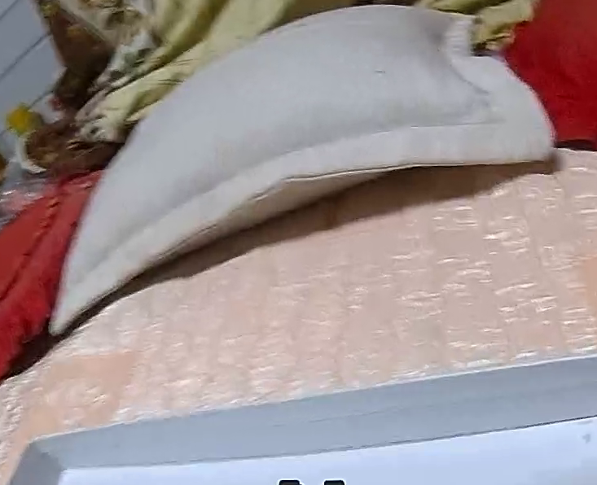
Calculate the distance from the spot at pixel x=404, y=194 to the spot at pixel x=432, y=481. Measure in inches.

8.2 inches or so.

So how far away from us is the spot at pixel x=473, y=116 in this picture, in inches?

I'd estimate 10.6 inches.

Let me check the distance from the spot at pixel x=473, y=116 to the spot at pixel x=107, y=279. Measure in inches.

Roughly 11.8 inches.

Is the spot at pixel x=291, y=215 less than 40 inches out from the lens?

yes

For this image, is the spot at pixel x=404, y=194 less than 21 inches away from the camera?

yes

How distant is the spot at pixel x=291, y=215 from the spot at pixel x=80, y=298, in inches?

Straight line: 7.7 inches.

